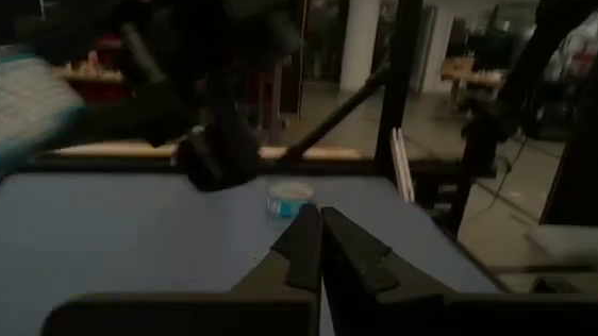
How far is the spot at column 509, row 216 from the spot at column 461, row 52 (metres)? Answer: Roughly 3.12 m.
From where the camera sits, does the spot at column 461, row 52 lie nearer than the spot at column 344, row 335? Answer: No.
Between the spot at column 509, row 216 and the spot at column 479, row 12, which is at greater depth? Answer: The spot at column 479, row 12.
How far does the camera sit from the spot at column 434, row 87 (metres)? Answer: Roughly 4.94 m.
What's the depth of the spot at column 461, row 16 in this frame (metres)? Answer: Roughly 4.67 m.
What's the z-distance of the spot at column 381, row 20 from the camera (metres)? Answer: Roughly 4.80 m.
